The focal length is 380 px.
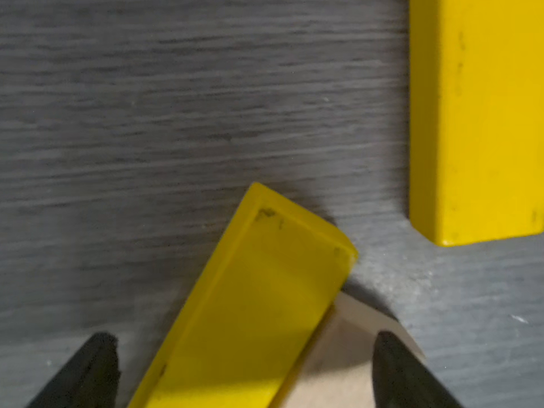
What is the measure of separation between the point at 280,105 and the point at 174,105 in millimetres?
26

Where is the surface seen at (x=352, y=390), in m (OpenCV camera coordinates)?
(0.019, 0.042, 0.105)

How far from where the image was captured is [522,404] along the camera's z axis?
13.9 centimetres

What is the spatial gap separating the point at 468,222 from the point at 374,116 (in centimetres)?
3.1

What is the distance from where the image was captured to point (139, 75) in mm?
84

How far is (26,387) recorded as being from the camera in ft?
0.343

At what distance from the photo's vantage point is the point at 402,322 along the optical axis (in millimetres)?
121

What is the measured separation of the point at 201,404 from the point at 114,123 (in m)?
0.067

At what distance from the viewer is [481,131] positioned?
0.088 m

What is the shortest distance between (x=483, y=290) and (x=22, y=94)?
0.134m

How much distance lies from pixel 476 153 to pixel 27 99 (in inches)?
4.08

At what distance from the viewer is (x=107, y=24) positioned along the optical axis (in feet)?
0.260

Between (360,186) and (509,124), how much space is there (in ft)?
0.115

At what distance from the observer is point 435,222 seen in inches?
3.75

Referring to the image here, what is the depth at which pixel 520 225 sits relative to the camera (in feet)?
0.323

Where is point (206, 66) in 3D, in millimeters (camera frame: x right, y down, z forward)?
(-16, -31, 86)

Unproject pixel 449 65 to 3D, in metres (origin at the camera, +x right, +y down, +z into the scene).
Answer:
(0.038, -0.028, 0.082)

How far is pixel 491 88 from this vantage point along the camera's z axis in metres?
0.085
